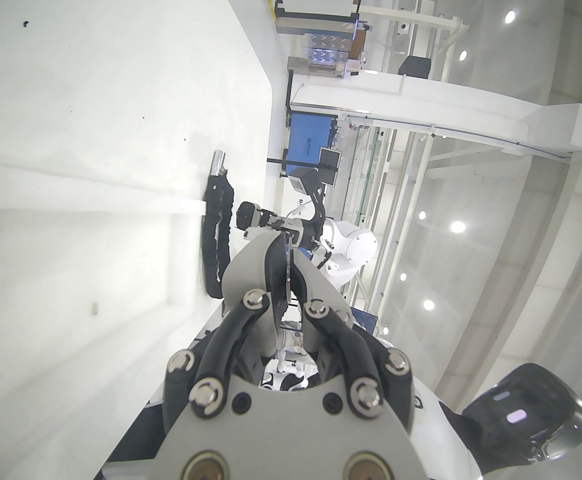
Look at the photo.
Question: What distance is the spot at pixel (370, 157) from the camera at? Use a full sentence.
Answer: Looking through the camera, the spot at pixel (370, 157) is about 4.7 m away.

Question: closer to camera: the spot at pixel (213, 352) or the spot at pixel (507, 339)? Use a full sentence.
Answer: In the comparison between the spot at pixel (213, 352) and the spot at pixel (507, 339), the closer to the camera is the spot at pixel (213, 352).

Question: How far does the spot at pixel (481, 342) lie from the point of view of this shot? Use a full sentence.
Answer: The picture puts the spot at pixel (481, 342) at a depth of 3.8 m.

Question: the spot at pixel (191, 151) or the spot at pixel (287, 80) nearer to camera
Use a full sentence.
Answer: Of the spot at pixel (191, 151) and the spot at pixel (287, 80), the shallower in depth is the spot at pixel (191, 151).

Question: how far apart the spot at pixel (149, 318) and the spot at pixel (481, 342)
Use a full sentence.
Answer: The real-world distance between the spot at pixel (149, 318) and the spot at pixel (481, 342) is approximately 5.4 m.

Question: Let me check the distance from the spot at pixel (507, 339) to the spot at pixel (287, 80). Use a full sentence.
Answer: The spot at pixel (287, 80) lies at a distance from the spot at pixel (507, 339) of about 6.0 m.

